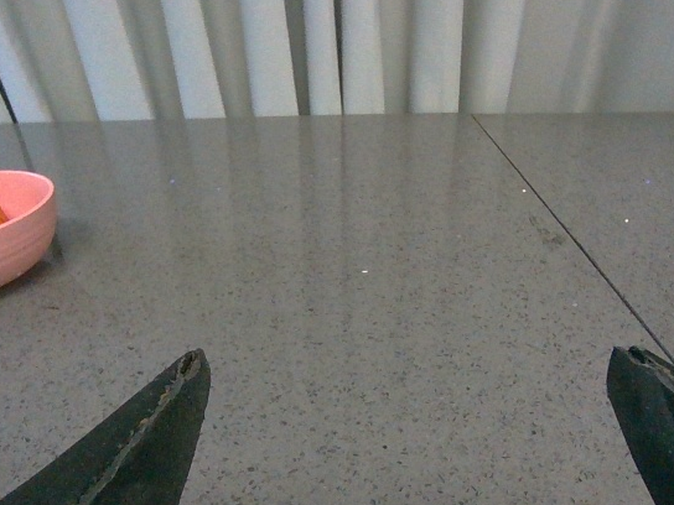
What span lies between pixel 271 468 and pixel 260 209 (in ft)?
0.891

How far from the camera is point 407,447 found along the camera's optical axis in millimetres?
227

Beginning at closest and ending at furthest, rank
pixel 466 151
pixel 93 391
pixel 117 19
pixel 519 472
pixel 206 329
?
pixel 519 472, pixel 93 391, pixel 206 329, pixel 466 151, pixel 117 19

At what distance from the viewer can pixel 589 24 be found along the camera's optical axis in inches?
26.57

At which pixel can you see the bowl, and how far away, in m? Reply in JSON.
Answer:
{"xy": [6, 250], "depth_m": 0.311}

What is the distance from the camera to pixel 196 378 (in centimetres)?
9.5

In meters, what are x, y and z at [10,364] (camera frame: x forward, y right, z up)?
(0.281, -0.183, -0.063)

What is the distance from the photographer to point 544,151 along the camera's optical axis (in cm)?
57.4

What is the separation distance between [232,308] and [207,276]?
1.84 inches

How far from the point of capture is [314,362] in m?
0.277

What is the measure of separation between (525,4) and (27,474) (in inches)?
28.86

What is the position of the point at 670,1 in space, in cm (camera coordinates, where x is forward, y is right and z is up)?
(65.6, 46.0, 34.6)

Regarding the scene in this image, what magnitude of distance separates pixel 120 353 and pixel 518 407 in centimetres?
22.1

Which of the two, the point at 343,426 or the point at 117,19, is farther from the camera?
the point at 117,19

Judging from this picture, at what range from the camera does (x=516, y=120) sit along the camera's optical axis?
67.7cm

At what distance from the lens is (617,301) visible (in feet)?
1.044

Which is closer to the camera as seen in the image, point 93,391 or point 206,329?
point 93,391

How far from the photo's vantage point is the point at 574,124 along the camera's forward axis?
664 millimetres
